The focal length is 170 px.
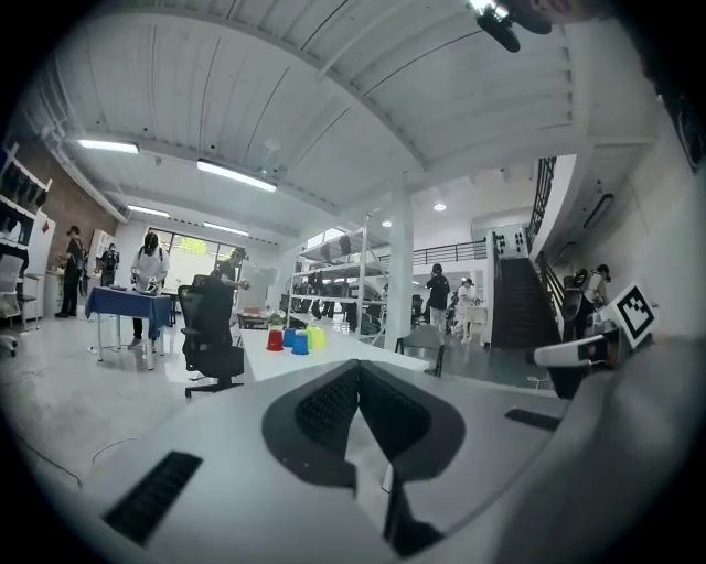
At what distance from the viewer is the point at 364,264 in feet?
6.049

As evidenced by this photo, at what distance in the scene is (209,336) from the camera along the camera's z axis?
45.28 inches

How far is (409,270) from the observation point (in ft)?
6.761

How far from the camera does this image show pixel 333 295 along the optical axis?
2.437m

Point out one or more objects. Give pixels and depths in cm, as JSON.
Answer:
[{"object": "red cup", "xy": [274, 342], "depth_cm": 60.3}]

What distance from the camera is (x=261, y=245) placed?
4991mm

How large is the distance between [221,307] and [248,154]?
214.3cm

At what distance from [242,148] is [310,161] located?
3.280 ft

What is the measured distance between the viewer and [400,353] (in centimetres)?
180.5

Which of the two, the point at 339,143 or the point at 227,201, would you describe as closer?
the point at 339,143

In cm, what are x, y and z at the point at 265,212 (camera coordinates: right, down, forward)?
(-211.8, -162.0, 348.4)

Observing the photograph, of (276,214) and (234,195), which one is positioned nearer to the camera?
(234,195)

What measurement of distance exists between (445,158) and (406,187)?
2.196 ft

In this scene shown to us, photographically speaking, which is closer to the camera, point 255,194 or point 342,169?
point 342,169

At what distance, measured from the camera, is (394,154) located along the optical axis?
1.879 m

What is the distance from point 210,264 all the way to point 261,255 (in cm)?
163.0

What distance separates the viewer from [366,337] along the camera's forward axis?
1.899 metres

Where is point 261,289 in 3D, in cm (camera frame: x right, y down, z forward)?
(-304.7, 27.8, 502.3)
